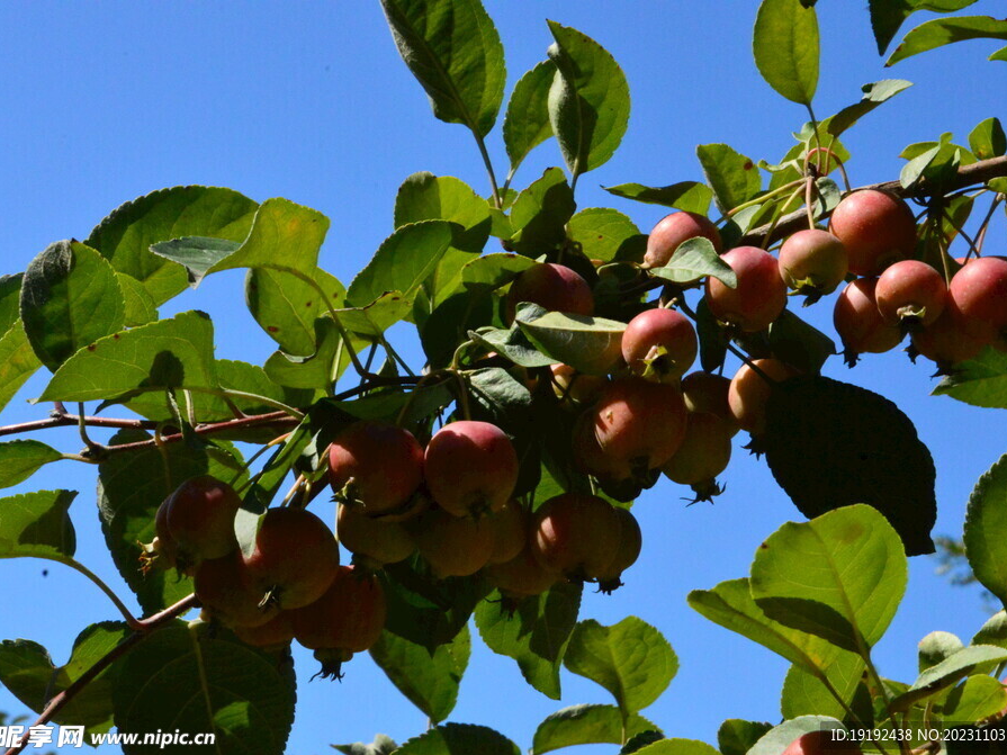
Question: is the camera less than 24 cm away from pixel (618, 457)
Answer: No

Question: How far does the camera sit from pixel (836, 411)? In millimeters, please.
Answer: 481 mm

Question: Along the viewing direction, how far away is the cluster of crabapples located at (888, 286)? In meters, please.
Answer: 0.469 m

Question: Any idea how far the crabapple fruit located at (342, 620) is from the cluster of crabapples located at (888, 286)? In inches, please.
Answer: 7.7 in

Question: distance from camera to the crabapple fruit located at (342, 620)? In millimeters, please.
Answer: 472 mm

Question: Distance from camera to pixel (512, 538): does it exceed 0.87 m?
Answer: No

